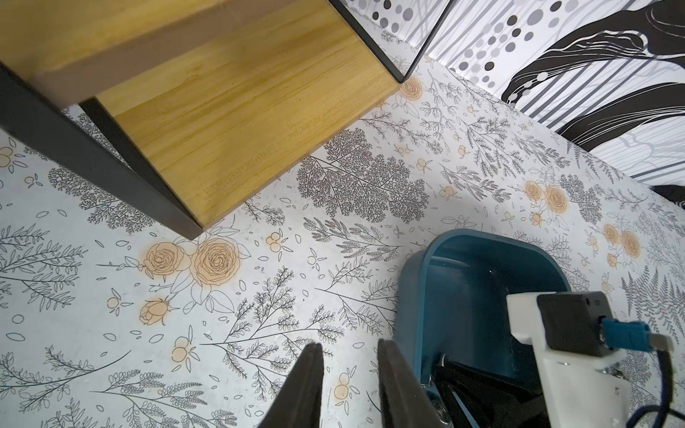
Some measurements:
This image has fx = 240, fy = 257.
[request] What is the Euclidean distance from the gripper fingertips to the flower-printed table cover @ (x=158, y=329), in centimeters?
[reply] Around 18.0 centimeters, I'd say.
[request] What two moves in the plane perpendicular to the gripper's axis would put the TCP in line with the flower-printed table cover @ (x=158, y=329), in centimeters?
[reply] The gripper should go 14.9 centimeters left and 7.4 centimeters down.
